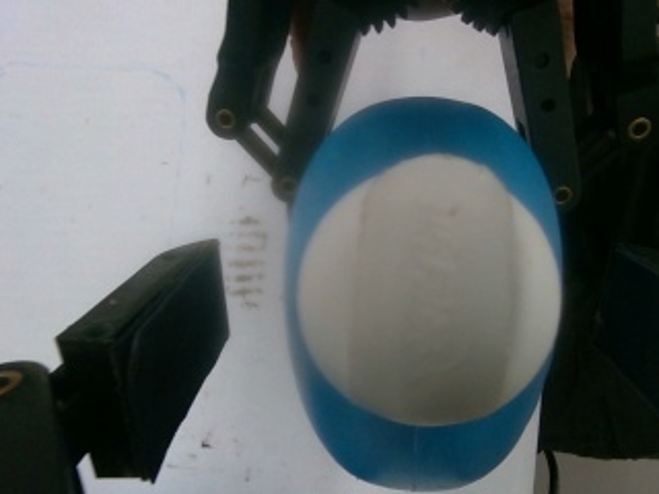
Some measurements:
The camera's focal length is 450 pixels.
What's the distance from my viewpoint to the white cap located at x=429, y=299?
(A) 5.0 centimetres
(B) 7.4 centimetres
(A) 5.0 centimetres
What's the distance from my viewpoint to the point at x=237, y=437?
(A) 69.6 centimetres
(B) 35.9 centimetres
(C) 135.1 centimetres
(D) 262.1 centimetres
(B) 35.9 centimetres
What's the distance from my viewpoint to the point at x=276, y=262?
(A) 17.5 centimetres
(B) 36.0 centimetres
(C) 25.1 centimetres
(B) 36.0 centimetres
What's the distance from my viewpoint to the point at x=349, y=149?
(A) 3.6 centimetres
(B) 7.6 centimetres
(B) 7.6 centimetres
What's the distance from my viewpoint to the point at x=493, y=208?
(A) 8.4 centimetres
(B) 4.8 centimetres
(B) 4.8 centimetres
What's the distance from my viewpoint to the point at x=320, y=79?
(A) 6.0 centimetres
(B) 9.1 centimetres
(B) 9.1 centimetres
